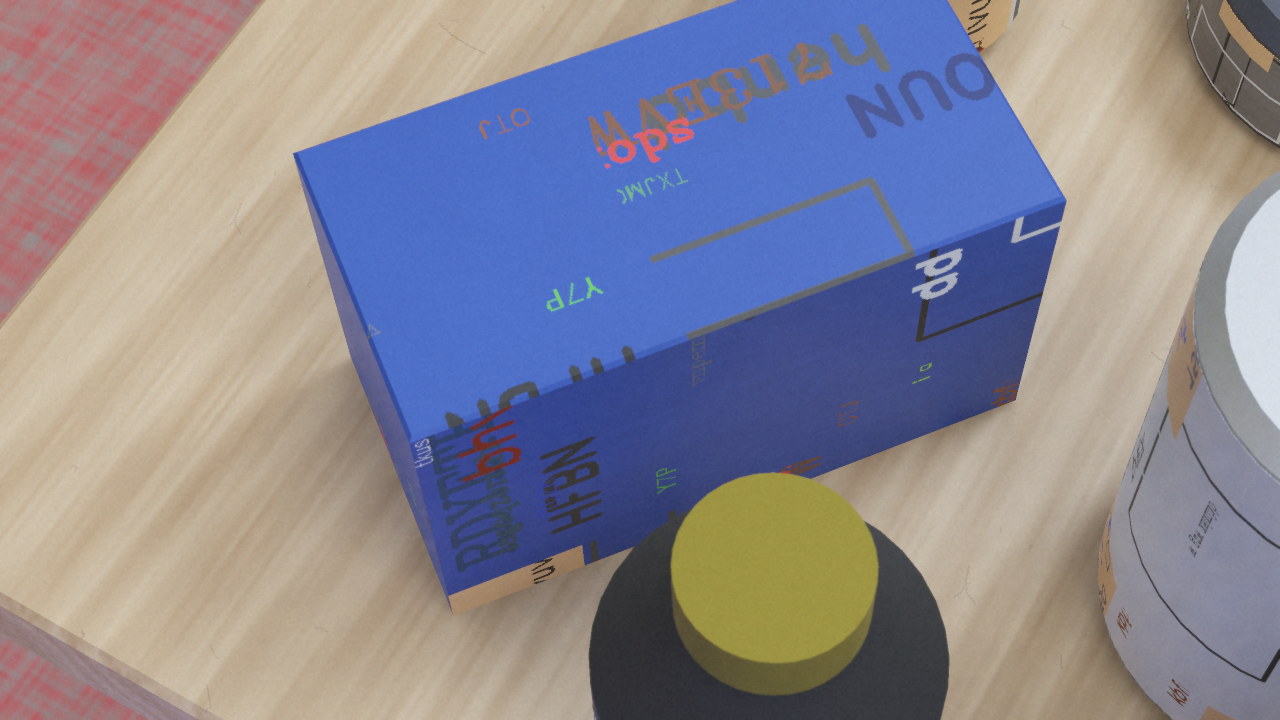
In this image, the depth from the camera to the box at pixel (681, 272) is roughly 40 cm.
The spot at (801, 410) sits 43 cm from the camera.
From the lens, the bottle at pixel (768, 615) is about 33 cm away.
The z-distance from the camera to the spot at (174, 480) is 47 cm.
